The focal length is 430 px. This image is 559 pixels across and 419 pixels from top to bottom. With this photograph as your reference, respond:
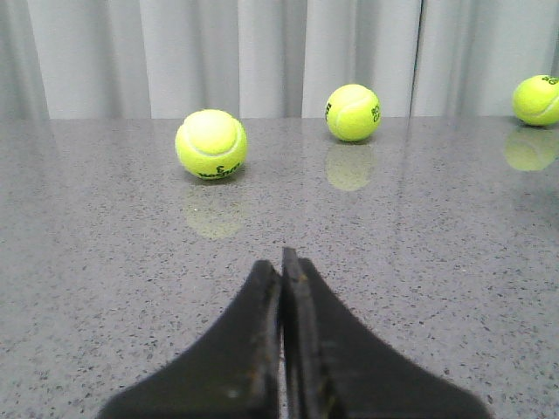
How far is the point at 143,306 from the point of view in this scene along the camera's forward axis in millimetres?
251

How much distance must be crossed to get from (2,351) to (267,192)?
0.238m

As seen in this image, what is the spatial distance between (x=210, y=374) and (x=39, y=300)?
239 millimetres

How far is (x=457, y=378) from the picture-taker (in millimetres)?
198

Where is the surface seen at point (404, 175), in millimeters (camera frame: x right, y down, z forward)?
(127, -15, 436)

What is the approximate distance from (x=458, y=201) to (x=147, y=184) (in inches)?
11.54

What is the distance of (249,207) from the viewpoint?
0.374 m

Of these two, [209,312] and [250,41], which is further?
[250,41]

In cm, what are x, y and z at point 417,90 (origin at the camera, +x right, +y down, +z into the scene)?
(20.7, -15.0, 64.7)

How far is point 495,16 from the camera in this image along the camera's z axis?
62.0cm

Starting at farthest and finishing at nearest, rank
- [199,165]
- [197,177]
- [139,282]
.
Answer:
[197,177] → [199,165] → [139,282]

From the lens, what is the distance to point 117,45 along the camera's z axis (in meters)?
0.639

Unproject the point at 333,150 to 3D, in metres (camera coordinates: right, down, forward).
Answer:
(0.064, -0.048, 0.514)

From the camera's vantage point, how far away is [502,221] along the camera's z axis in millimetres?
337

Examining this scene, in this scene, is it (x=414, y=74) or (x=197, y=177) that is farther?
(x=414, y=74)

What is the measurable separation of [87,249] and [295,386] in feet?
0.866

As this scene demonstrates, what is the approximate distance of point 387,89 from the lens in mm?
649

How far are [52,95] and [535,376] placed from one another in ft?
2.247

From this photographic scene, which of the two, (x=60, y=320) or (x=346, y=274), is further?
(x=346, y=274)

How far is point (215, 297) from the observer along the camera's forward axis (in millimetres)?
258

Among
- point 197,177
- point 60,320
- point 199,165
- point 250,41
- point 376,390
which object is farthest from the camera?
point 250,41

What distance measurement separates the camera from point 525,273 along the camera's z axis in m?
0.272

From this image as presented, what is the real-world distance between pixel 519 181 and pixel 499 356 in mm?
253
